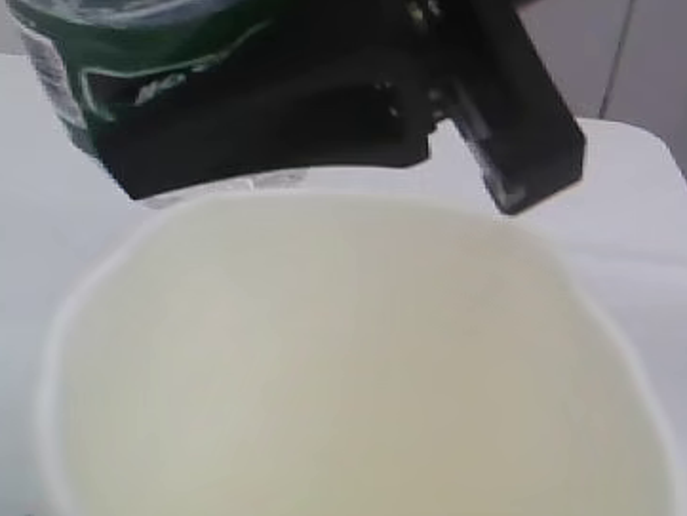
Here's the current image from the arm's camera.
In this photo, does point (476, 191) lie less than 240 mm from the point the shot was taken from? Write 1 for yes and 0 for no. 0
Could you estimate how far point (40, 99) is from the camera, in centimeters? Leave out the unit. 49.9
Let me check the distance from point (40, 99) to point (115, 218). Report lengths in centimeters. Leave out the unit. 13.3
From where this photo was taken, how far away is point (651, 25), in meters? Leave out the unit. 1.487
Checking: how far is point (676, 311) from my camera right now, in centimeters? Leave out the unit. 37.7
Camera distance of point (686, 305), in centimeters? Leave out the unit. 38.2
